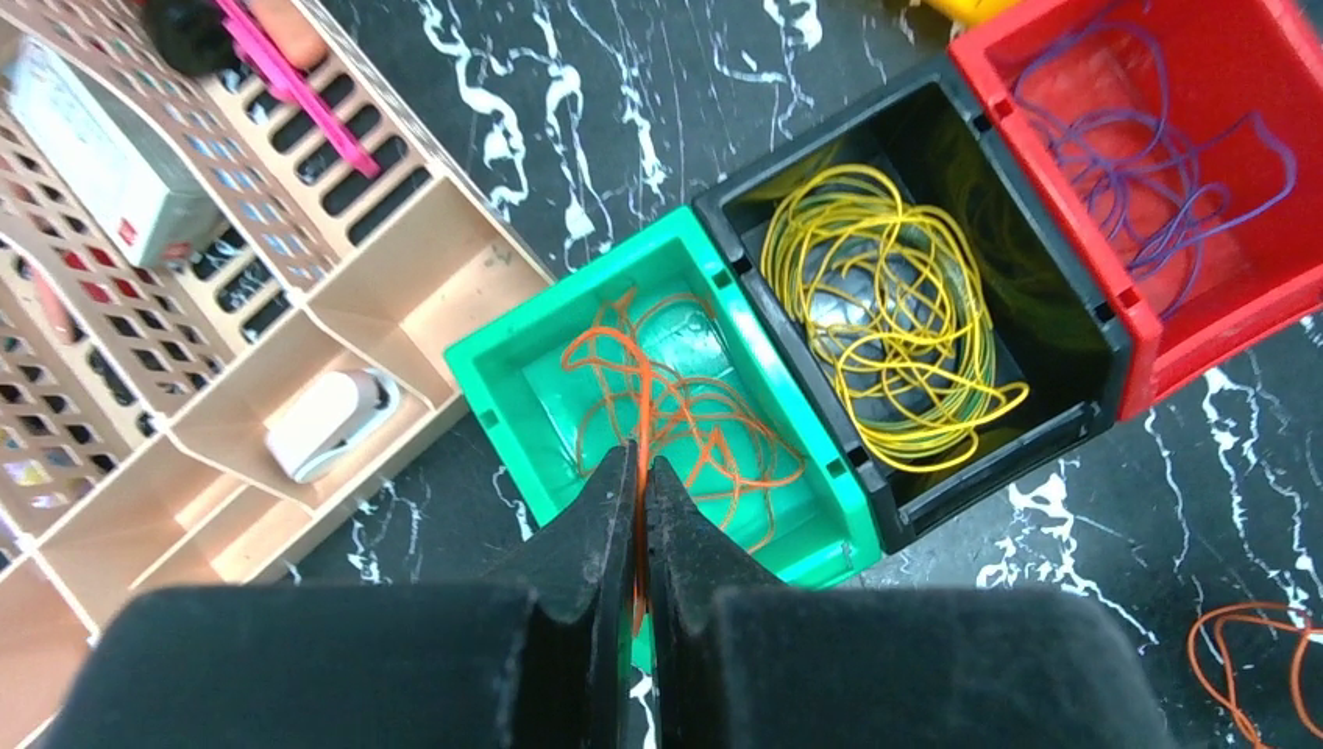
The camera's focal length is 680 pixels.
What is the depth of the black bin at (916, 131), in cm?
30.1
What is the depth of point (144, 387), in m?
0.288
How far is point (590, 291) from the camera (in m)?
0.282
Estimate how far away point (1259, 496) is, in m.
0.329
